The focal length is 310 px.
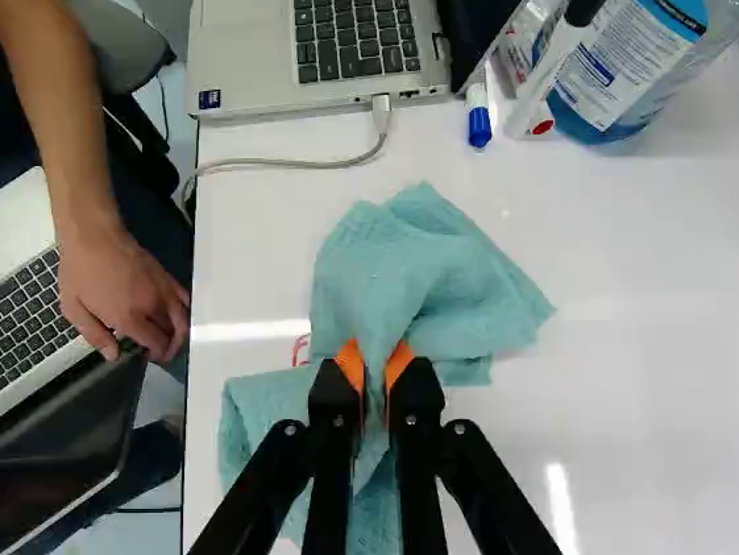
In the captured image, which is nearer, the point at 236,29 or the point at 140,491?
the point at 236,29

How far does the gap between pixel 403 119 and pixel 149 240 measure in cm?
36.9

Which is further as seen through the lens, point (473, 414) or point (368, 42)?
point (368, 42)

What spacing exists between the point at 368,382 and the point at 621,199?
0.833ft

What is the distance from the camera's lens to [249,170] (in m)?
0.262

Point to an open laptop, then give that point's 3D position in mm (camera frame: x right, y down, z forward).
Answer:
[246, 45], at (-105, -199, 280)

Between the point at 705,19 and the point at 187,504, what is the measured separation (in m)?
0.408

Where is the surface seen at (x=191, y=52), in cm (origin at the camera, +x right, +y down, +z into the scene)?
(-15.3, -19.4, 27.9)

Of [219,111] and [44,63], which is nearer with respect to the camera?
[219,111]

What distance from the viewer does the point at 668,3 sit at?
166 mm

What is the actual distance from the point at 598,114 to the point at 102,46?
0.535 m

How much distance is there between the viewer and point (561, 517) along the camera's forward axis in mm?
187

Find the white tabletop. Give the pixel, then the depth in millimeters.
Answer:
(663, 375), 210 millimeters

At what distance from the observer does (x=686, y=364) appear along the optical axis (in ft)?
0.693

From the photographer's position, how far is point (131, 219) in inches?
16.60

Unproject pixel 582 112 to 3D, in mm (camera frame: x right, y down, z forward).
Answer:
(159, -122, 239)

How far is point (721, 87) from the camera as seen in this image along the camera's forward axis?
0.275 m

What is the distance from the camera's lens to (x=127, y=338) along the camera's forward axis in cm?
31.6

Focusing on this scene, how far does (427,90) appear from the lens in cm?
26.4
